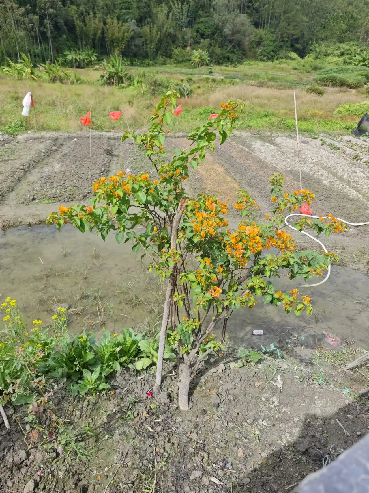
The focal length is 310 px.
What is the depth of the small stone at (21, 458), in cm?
197.5
